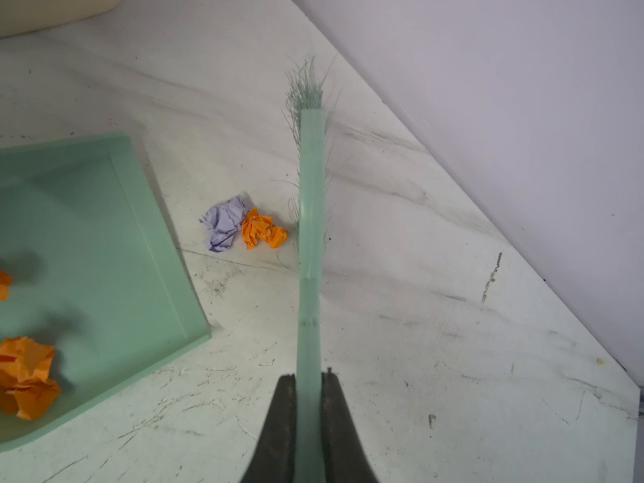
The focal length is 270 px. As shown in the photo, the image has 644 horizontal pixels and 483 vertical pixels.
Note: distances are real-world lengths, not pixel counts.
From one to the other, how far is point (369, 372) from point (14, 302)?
24.7cm

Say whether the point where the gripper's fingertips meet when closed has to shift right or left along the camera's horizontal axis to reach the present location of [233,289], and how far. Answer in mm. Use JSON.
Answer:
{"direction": "left", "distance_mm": 60}

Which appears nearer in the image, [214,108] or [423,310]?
[214,108]

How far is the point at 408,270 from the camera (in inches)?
10.88

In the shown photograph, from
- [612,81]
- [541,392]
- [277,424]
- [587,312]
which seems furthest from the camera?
[587,312]

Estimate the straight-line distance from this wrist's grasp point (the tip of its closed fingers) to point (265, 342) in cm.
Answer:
11.7

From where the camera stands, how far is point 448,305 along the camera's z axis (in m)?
0.29

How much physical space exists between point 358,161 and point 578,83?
19.2 cm

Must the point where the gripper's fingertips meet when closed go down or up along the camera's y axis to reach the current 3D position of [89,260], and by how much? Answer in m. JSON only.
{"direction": "up", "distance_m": 0.036}

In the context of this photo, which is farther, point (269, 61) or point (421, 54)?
point (421, 54)

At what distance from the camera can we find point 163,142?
0.666 feet

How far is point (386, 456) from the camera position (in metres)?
0.23

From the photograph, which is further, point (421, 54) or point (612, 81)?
point (421, 54)

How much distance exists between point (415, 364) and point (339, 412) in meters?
0.21

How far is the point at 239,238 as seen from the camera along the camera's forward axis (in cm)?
21.2

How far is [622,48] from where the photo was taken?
0.22 m

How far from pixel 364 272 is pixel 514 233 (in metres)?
0.25

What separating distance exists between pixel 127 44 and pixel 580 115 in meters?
0.40

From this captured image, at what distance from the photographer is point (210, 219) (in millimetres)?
203

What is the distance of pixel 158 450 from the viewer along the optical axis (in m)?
0.17

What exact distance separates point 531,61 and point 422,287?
213 mm

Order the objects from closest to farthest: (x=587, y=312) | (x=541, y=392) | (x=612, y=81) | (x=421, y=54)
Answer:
(x=612, y=81)
(x=421, y=54)
(x=541, y=392)
(x=587, y=312)

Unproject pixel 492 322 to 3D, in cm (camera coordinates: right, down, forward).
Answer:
(18.3, 8.1, 30.9)

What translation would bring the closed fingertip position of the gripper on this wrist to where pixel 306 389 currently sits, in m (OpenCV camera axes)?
(0.003, -0.007, -0.015)

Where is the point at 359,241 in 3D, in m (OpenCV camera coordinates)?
(0.034, 0.000, 0.260)

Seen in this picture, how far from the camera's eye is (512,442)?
0.28 m

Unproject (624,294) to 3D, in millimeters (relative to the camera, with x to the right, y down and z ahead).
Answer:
(359, 58, 351)
